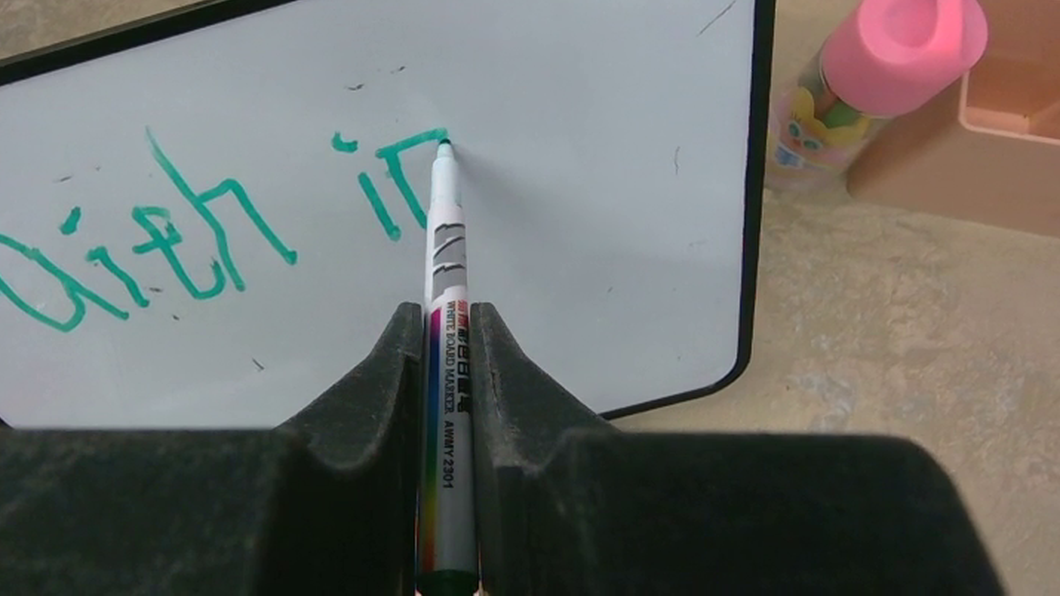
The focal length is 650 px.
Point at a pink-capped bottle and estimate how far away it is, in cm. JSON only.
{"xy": [903, 46], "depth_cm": 21.1}
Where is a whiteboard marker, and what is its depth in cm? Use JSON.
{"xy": [445, 500], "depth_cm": 9.8}
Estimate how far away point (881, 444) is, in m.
0.03
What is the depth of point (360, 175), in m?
0.20
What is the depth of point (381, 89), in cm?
18.1
